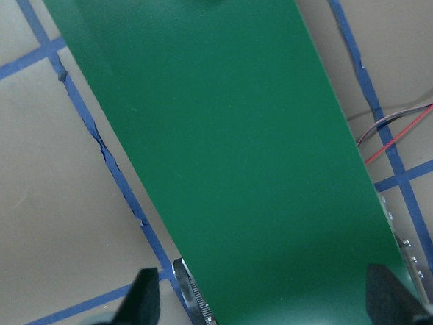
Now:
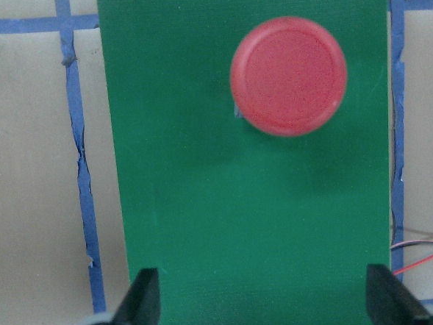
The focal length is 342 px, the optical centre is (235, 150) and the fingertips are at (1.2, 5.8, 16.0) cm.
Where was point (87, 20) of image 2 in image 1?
[62, 39]
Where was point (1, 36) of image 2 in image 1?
[9, 77]
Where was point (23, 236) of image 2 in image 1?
[84, 219]
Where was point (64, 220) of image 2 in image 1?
[109, 198]
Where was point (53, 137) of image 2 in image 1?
[76, 138]
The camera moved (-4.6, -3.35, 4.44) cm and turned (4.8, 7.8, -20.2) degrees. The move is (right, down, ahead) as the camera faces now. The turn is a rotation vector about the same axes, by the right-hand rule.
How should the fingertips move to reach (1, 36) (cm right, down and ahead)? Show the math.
Same point in image 1: (9, 77)
Lens distortion: small
Without the rotation = (9, 77) rotated by (-4.8, -7.8, 20.2) degrees = (-18, 13)
Shift in y = 13 - 36 = -23 px
Pixels from centre = 13 - 150 = -137 px
Depth = (focal length × move down - pixels from centre × move ahead) / shift = (342 × (-3.35) - (-137) × 4.44) / (-23) = (-1145.7 - (-608.28)) / (-23) = -537.42 / (-23) = 23.4 cm
Right of the camera = (x - centre x) × depth / focal length = (1 - 235) × 23.4 / 342 = -16.0 cm
Down from the camera = (y - centre y) × depth / focal length = (36 - 150) × 23.4 / 342 = -7.8 cm
From the fingertips = (right, down, depth) - fingertips = (-16.0, -7.8, 23.4) - (1.2, 5.8, 16.0) = (-17.2, -13.6, 7.4) cm
Between the fingers? no
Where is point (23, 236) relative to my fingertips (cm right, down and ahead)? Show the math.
Same point in image 1: (84, 219)
Lens distortion: small
Without the rotation = (84, 219) rotated by (-4.8, -7.8, 20.2) degrees = (1, 185)
Shift in y = 185 - 236 = -51 px
Pixels from centre = 185 - 150 = 35 px
Depth = (focal length × move down - pixels from centre × move ahead) / shift = (342 × (-3.35) - 35 × 4.44) / (-51) = (-1145.7 - 155.4) / (-51) = -1301.1 / (-51) = 25.5 cm
Right of the camera = (x - centre x) × depth / focal length = (23 - 235) × 25.5 / 342 = -15.8 cm
Down from the camera = (y - centre y) × depth / focal length = (236 - 150) × 25.5 / 342 = 6.4 cm
From the fingertips = (right, down, depth) - fingertips = (-15.8, 6.4, 25.5) - (1.2, 5.8, 16.0) = (-17.0, 0.6, 9.5) cm
Between the fingers? no
